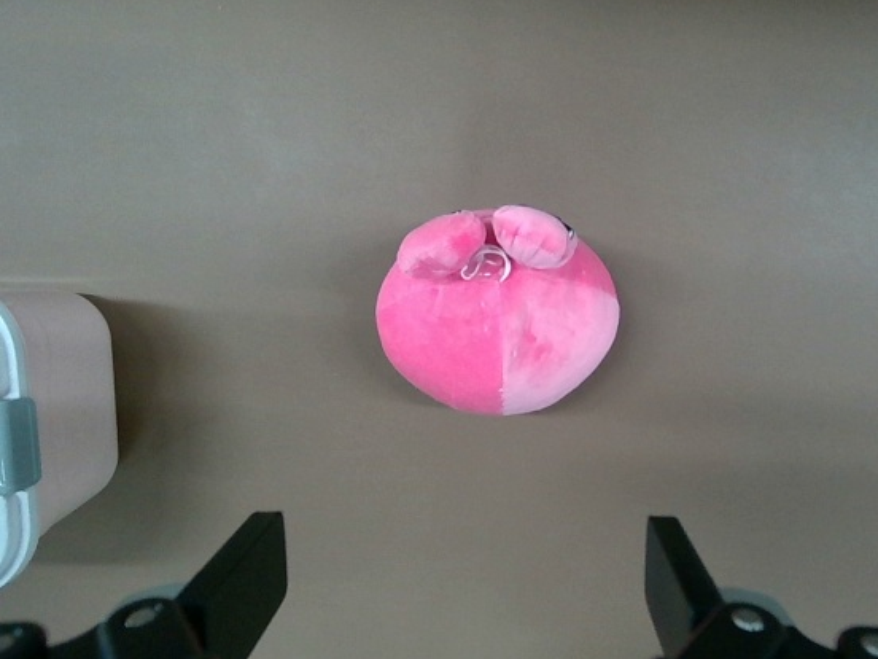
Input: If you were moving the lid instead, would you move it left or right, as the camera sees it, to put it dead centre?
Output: right
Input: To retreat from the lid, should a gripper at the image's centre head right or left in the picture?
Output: right
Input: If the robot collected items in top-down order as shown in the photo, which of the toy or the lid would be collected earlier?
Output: the toy
